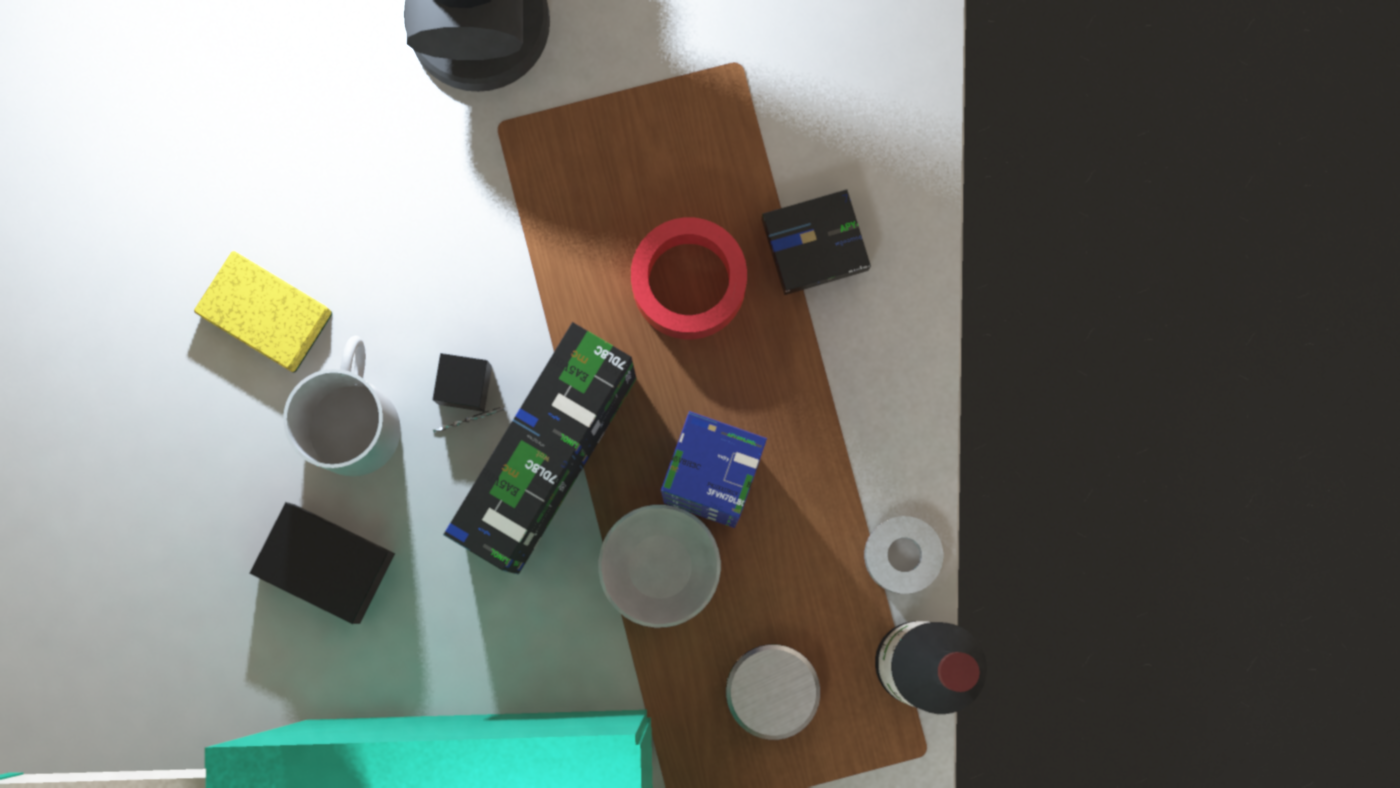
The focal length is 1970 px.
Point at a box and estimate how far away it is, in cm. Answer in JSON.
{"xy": [322, 563], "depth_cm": 178.3}
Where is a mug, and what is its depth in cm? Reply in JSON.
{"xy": [342, 418], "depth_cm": 183.9}
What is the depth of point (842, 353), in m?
1.852
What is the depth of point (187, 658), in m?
1.818
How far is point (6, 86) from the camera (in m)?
1.877
